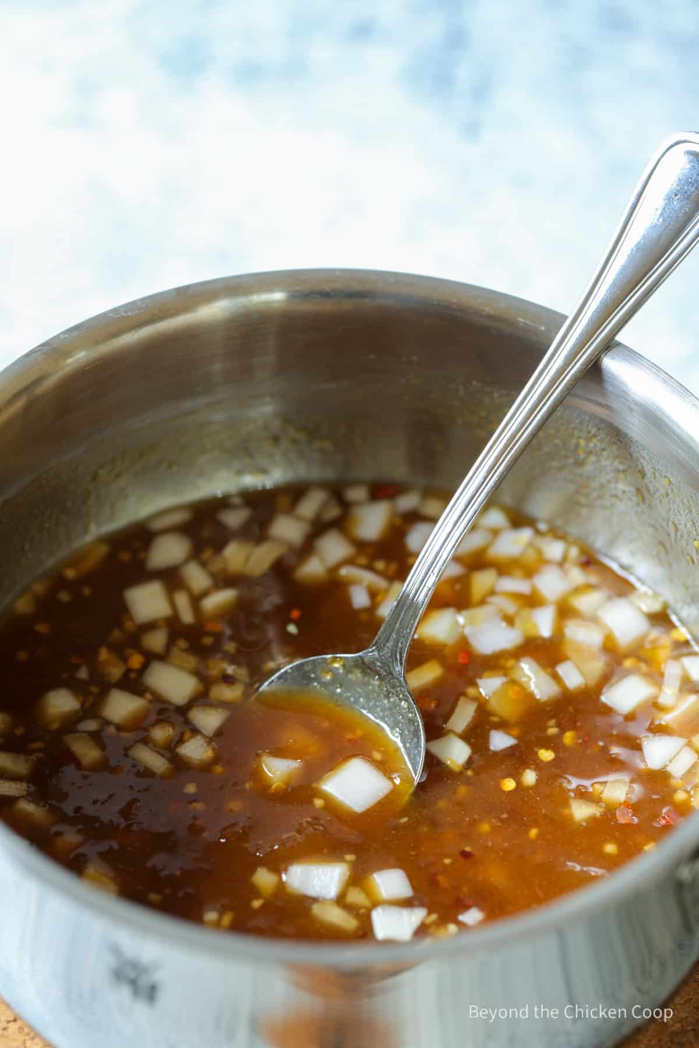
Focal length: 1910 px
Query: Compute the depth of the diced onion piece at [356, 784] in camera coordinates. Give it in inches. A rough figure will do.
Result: 17 inches
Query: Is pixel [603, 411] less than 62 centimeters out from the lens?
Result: yep
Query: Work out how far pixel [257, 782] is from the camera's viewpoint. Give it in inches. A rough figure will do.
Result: 17 inches
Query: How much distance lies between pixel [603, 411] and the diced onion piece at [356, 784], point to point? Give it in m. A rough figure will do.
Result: 0.11 meters
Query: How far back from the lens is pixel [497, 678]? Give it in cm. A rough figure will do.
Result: 45 centimeters
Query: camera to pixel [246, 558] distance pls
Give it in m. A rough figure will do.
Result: 0.48 meters
